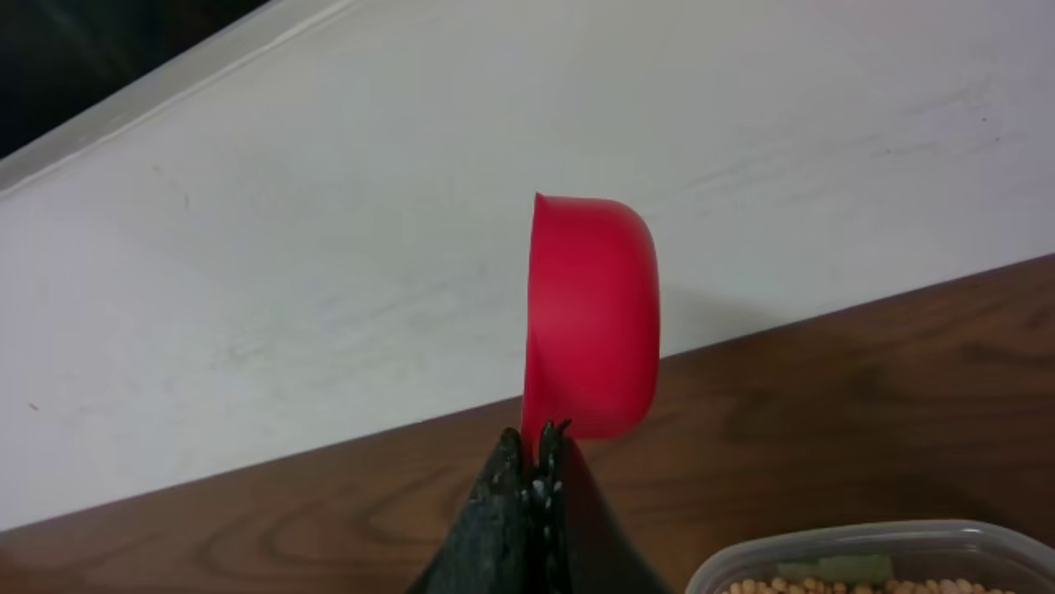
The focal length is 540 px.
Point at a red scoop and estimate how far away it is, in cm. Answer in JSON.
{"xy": [590, 281], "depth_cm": 9.8}
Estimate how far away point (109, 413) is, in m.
0.586
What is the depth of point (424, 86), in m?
0.369
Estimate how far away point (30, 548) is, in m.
0.692
